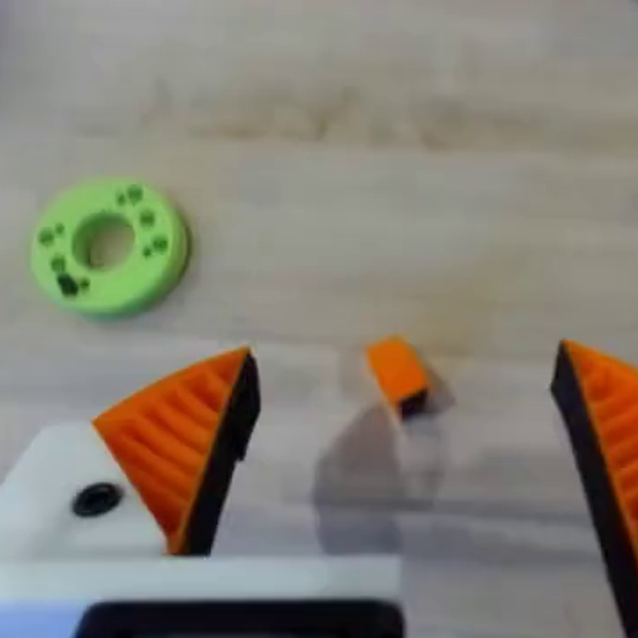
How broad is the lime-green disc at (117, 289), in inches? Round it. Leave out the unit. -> 4
